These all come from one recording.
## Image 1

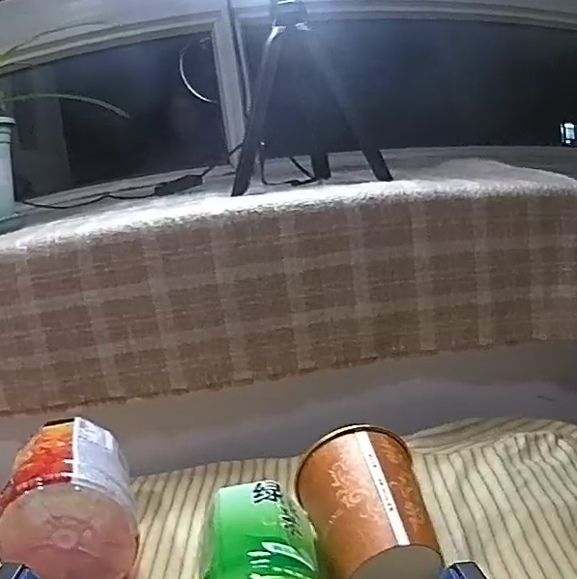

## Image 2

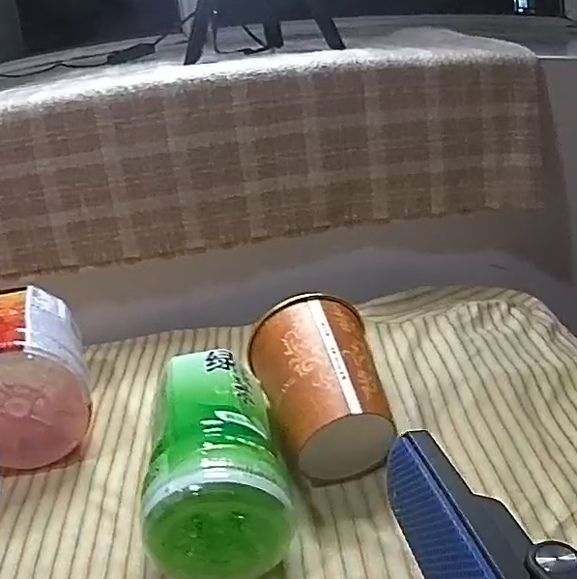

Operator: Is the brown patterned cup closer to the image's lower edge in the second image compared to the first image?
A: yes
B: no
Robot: B
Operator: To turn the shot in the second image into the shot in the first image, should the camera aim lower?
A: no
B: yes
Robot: A
